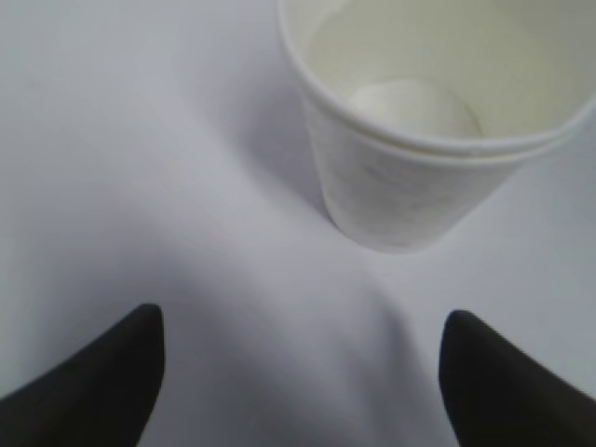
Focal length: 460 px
What distance is the spot at pixel x=268, y=187 from the camera at? A rough figure will do. It's roughly 0.17 metres from the lens.
Not the pixel distance, the real one: how far is the spot at pixel x=10, y=128 from the spot at pixel x=138, y=269? A rough figure will do. Straight line: 0.09 metres.
please estimate depth for the spot at pixel x=287, y=328
A rough figure will do. It's roughly 0.15 metres from the lens.
Identify the one closer to the camera: the spot at pixel x=138, y=269 or the spot at pixel x=10, y=128. The spot at pixel x=138, y=269 is the nearer one.
Which of the spot at pixel x=426, y=358 and the spot at pixel x=96, y=22 is at the front, depth-wise? The spot at pixel x=426, y=358, by the look of it.
